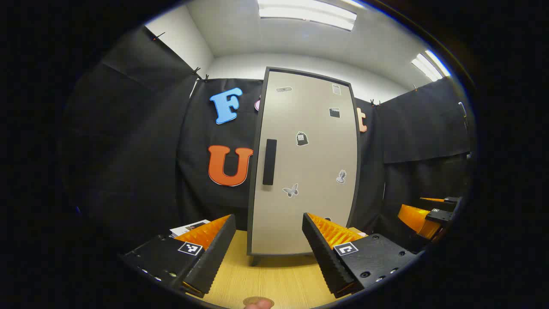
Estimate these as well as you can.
Operator: Checking: how far is the point at x=231, y=146 from my camera right now? Give it in mm.
Robot: 880 millimeters
Operator: 1700 millimeters — is the point at x=236, y=195 closer than that to the camera?
Robot: yep
Operator: Any idea how far the point at x=231, y=146 is from the point at x=372, y=216? Give it in mm.
Robot: 1352 millimeters
Operator: Which of the point at x=313, y=180 and the point at x=351, y=77 is at the greater distance from the camera?
Robot: the point at x=351, y=77
Operator: Is distance camera to the point at x=372, y=216 smaller than 420 millimeters?
Robot: nope
Operator: Report the depth value at the point at x=302, y=178. Give it in mm.
Robot: 409 millimeters
Operator: depth from camera for the point at x=348, y=177
Give it in mm.
Robot: 419 millimeters
